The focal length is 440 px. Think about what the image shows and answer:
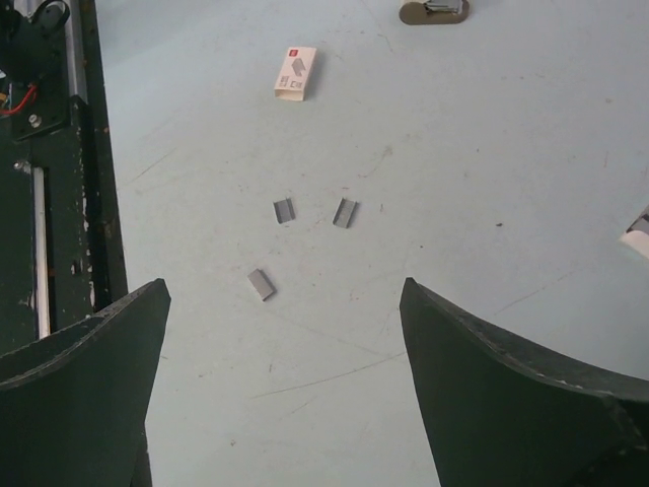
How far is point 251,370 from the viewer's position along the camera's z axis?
13.79 inches

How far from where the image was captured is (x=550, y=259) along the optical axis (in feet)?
1.151

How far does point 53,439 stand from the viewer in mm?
72

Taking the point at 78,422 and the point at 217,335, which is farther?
the point at 217,335

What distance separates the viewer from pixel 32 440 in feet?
0.216

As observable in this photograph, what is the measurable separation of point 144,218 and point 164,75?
17.5 cm

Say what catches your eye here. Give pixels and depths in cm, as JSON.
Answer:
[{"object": "staples", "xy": [285, 210], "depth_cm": 39.6}, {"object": "small box", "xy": [295, 73], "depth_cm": 42.8}]

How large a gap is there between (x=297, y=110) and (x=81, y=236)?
24.9 centimetres

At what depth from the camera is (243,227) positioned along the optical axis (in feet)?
1.301

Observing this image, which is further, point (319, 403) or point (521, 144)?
point (521, 144)

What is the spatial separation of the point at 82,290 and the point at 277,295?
189 mm

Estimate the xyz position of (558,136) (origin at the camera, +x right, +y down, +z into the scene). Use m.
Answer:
(0.197, -0.091, 0.386)

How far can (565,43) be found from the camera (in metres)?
0.418

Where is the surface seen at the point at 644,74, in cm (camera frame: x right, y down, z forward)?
(27.3, -14.5, 39.6)

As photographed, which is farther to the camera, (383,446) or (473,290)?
(473,290)

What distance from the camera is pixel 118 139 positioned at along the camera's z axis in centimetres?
45.4

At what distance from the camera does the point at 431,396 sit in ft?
0.396

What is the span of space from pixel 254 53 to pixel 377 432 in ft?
1.283
